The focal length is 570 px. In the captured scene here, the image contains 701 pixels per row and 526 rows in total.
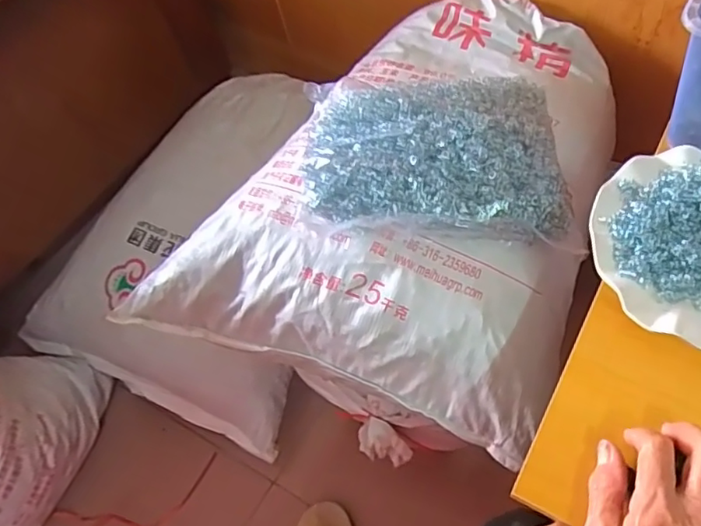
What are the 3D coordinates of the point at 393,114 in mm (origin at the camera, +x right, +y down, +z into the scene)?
(47, -153, 586)

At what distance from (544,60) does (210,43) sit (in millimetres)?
749

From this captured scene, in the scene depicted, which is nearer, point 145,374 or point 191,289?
point 191,289

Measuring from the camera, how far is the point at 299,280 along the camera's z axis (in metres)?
0.573

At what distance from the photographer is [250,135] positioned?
944 millimetres

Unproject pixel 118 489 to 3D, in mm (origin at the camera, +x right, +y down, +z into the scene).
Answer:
(-335, 337, 937)

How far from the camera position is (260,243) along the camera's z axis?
23.46 inches

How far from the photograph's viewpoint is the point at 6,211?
1107 mm

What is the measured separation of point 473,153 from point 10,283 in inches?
36.09

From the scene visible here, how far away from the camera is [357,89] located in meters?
0.606

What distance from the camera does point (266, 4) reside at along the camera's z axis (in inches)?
44.88

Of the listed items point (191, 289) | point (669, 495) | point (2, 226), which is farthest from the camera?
point (2, 226)

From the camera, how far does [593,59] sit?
69.9 centimetres

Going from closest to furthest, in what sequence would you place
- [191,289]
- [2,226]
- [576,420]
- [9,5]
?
[576,420]
[191,289]
[9,5]
[2,226]

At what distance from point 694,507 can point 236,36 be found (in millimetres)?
1168

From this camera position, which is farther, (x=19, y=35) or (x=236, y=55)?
(x=236, y=55)

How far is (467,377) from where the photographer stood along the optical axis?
0.540 m

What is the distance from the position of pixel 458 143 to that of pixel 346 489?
0.559 m

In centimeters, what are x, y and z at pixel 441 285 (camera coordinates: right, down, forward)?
(9.0, 2.2, 54.1)

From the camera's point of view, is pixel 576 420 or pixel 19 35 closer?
pixel 576 420

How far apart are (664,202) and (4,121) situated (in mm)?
968

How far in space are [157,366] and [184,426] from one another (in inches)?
4.63

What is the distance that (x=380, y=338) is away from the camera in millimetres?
549
